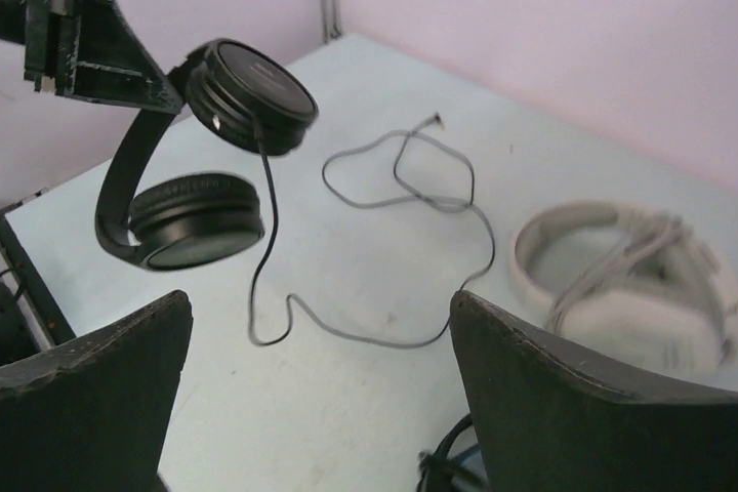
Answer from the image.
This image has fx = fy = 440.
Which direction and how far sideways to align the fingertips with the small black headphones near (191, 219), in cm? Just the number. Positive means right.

-6.3

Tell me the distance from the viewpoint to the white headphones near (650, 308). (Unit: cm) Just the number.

35.8

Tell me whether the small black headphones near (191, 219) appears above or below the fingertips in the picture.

above

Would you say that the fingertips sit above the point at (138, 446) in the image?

yes

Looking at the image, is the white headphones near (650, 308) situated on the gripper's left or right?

right

